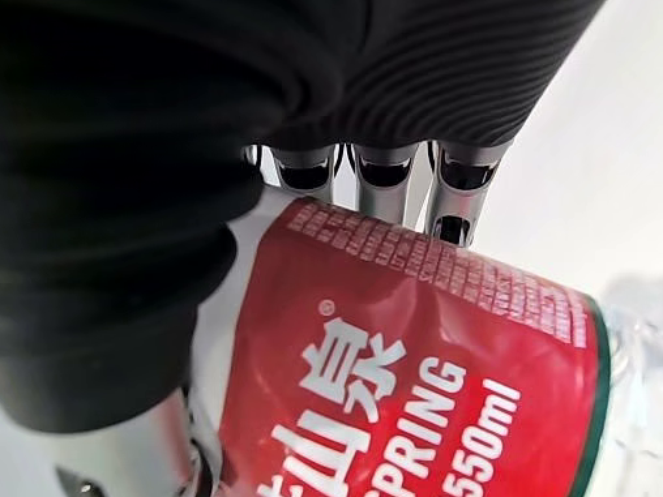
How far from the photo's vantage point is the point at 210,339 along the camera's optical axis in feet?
0.262

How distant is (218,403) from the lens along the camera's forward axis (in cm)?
7.9

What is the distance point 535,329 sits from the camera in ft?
0.265

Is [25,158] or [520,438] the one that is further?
[520,438]

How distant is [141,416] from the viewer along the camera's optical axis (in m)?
0.065

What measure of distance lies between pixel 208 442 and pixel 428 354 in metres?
0.049

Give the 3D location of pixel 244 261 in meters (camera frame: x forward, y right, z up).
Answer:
(0.085, -0.019, -0.003)

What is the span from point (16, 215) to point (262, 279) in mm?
45

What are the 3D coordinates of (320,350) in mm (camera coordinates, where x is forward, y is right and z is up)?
(79, -2, -21)

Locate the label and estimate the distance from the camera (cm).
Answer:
(431, 394), 7.4 cm

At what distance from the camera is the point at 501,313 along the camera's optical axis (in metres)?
0.083

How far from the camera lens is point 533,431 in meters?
0.070

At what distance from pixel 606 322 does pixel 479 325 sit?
0.103 feet

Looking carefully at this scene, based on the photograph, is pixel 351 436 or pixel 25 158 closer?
pixel 25 158

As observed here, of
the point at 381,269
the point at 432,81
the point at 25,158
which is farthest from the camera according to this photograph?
the point at 381,269

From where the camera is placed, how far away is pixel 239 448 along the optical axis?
7.9 cm

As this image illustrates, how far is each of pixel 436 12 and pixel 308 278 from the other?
52 millimetres

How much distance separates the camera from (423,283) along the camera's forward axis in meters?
0.085
